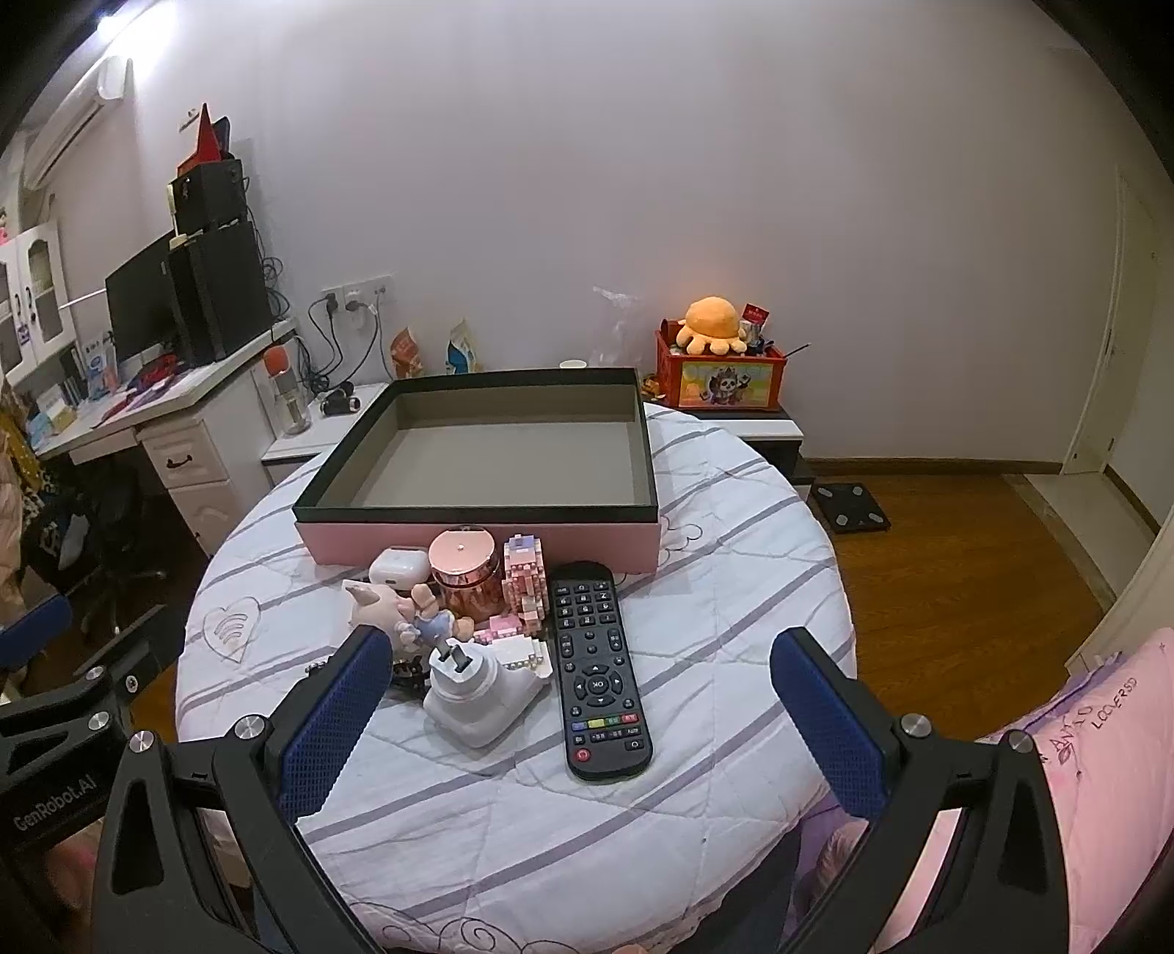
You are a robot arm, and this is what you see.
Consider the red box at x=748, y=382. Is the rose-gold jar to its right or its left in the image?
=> left
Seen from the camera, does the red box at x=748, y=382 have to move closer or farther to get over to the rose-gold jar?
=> closer
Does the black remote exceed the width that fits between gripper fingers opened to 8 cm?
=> no
